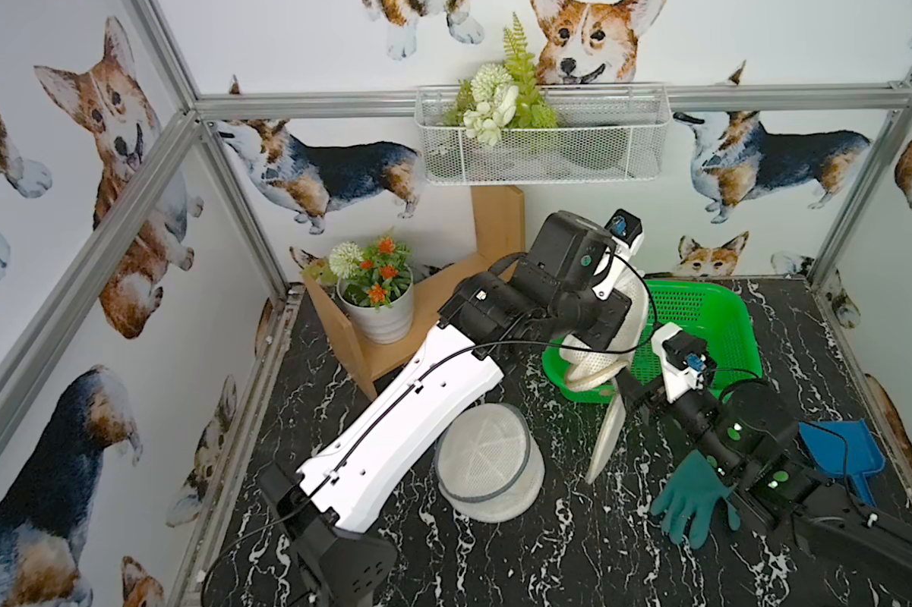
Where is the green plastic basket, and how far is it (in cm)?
(723, 322), 108.7 cm
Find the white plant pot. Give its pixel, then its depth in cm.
(383, 325), 98.9 cm
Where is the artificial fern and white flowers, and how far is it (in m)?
(495, 99), 0.809 m
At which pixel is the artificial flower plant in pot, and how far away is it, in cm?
(373, 281), 94.2 cm
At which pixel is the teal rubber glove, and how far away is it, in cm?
(689, 497), 90.9 cm
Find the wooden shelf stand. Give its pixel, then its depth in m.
(499, 235), 1.062 m
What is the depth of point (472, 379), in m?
0.470
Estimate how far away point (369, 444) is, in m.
0.456
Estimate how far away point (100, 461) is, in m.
0.730
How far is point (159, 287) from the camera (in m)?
0.858
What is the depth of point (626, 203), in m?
1.143
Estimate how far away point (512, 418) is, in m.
0.885
